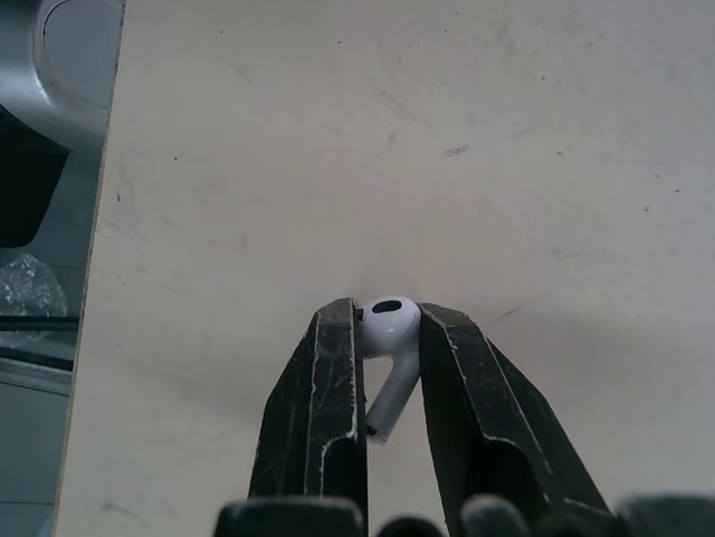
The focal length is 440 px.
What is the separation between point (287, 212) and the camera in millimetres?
107

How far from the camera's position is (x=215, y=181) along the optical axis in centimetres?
10.8

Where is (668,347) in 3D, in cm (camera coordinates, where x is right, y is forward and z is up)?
(7.6, 10.6, -1.9)

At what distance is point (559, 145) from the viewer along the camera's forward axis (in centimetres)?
10.5

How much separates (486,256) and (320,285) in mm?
40

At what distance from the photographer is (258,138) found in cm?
10.8

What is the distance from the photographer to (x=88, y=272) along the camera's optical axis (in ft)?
0.357

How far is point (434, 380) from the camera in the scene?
0.084 m

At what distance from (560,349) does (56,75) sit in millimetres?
293

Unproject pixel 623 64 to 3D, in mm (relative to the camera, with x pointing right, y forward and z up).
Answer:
(64, 104, 50)

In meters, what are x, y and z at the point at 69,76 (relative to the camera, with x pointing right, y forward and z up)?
(-0.165, 0.245, 0.110)

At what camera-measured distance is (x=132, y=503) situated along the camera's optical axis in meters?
0.110

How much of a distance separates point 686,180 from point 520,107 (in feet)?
0.144

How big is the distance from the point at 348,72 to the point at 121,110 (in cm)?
5.8

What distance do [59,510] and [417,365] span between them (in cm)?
9.8

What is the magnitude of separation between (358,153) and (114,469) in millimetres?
100

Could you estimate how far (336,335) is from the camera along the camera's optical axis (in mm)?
82

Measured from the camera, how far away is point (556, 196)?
0.347 ft
